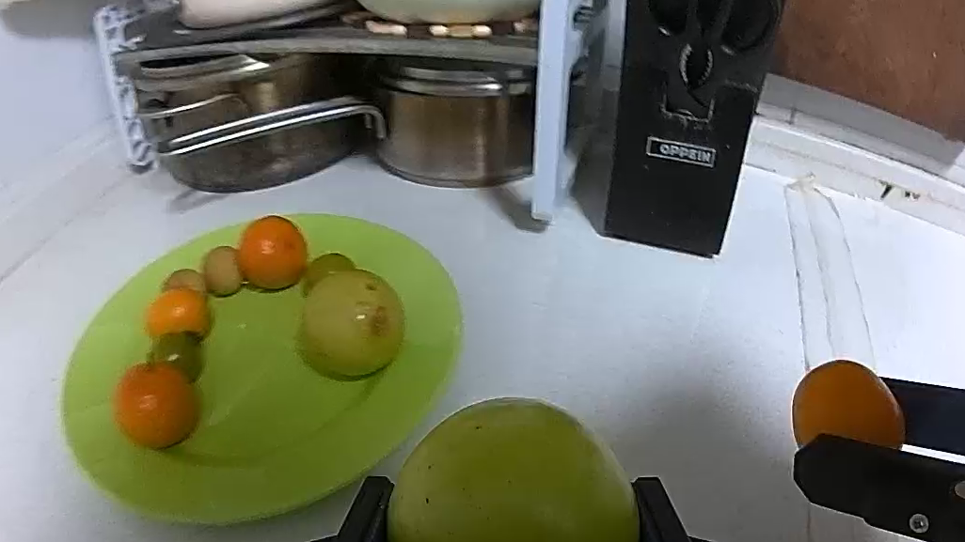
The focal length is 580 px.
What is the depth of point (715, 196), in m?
0.340
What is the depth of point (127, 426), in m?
0.213
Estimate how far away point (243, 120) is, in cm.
35.7
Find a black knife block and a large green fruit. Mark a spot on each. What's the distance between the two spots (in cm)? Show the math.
Black knife block: pixel (692, 80), depth ~ 30.0 cm
Large green fruit: pixel (512, 520), depth ~ 9.0 cm
Gap in the image plane ~ 21.0 cm
Depth gap = 30.0 - 9.0 = 21.0 cm
Total distance = sqrt(gap in the image plane**2 + depth gap**2) = sqrt(21.0**2 + 21.0**2) = 29.7 cm
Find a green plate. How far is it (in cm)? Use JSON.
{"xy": [415, 278], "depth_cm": 31.4}
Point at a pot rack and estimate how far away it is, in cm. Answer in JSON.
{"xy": [336, 42], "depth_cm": 31.5}
